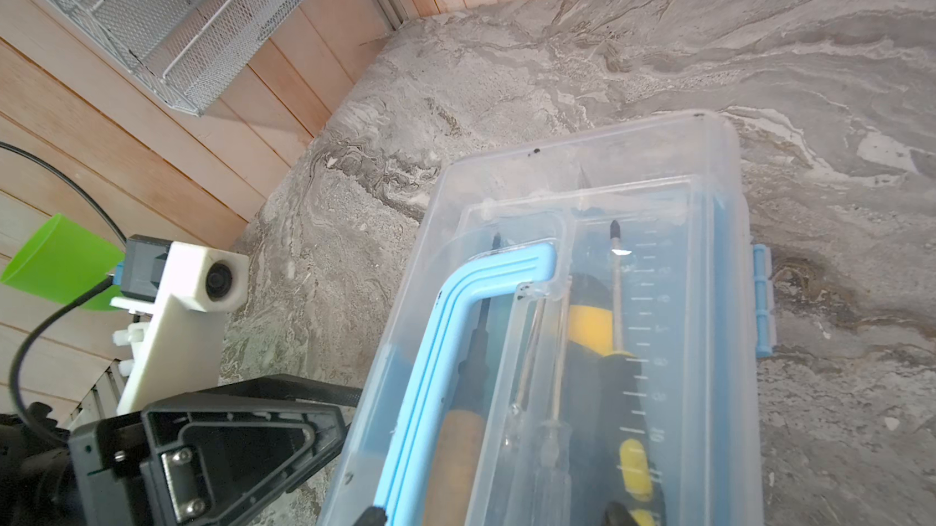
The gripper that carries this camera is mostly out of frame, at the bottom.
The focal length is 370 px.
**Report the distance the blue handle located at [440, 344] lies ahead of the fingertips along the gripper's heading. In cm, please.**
6.1 centimetres

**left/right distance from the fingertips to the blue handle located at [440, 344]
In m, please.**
left by 0.018 metres

